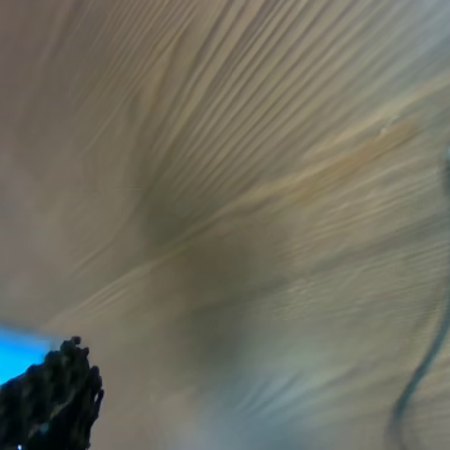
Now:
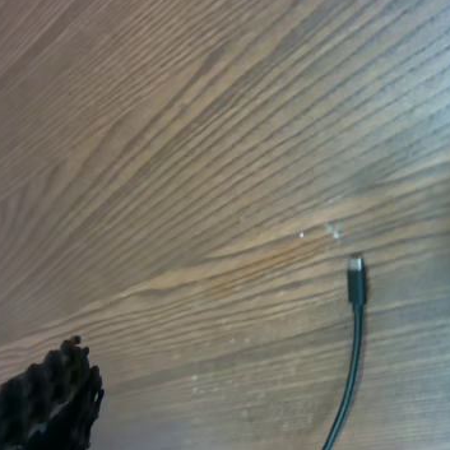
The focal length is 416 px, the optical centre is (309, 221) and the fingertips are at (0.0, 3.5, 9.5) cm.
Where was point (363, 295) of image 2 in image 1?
out of view
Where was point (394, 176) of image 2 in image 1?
out of view
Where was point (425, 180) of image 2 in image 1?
out of view
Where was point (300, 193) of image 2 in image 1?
[377, 81]
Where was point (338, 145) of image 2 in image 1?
[413, 17]
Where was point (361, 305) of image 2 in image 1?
out of view
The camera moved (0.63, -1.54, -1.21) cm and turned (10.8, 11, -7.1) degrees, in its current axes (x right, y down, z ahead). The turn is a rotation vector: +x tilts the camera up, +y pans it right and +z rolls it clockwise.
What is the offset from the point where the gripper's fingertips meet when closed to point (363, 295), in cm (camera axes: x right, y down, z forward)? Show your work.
Same point in image 1: out of view, so can't triangulate
Depth ≈ 24.7 cm
Right of the camera = (x - centre x) × depth / focal length = (363 - 309) × 24.7 / 416 = 3.2 cm
Down from the camera = (y - centre y) × depth / focal length = (295 - 221) × 24.7 / 416 = 4.4 cm
From the fingertips = (right, down, depth) - fingertips = (3.2, 4.4, 24.7) - (0.0, 3.5, 9.5) = (3.2, 0.9, 15.2) cm
Between the fingers? no
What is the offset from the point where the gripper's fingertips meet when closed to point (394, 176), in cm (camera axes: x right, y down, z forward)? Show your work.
Same point in image 1: out of view, so can't triangulate
Depth ≈ 23.4 cm
Right of the camera = (x - centre x) × depth / focal length = (394 - 309) × 23.4 / 416 = 4.8 cm
Down from the camera = (y - centre y) × depth / focal length = (176 - 221) × 23.4 / 416 = -2.5 cm
From the fingertips = (right, down, depth) - fingertips = (4.8, -2.5, 23.4) - (0.0, 3.5, 9.5) = (4.8, -6.0, 13.9) cm
Between the fingers? no
